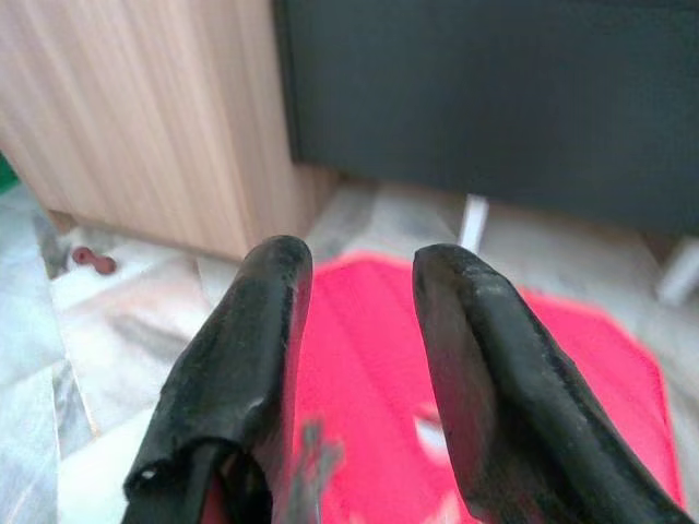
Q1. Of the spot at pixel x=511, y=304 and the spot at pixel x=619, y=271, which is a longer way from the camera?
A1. The spot at pixel x=619, y=271

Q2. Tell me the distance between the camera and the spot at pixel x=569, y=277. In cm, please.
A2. 93.6 cm

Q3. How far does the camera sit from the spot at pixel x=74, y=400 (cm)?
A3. 77.9 cm

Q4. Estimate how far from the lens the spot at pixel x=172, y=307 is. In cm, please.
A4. 91.3 cm

